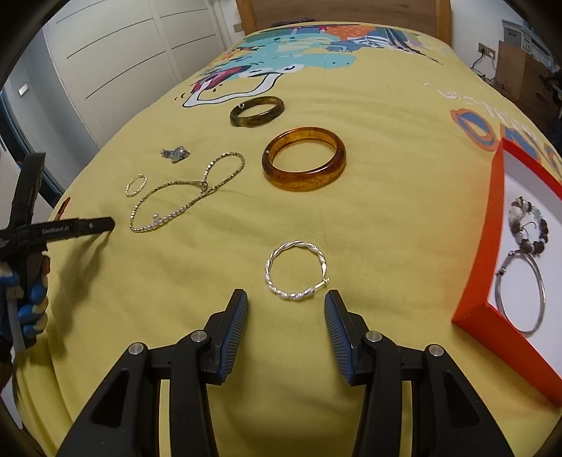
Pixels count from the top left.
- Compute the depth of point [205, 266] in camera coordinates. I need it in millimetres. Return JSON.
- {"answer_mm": 149}
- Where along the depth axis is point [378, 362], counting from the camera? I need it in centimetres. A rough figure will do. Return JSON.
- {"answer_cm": 6}
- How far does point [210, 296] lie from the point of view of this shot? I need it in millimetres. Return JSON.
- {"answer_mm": 135}
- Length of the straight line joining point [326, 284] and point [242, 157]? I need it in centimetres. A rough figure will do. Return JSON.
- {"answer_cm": 15}
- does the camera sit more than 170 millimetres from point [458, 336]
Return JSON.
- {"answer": false}
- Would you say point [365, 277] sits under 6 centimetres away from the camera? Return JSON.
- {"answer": false}
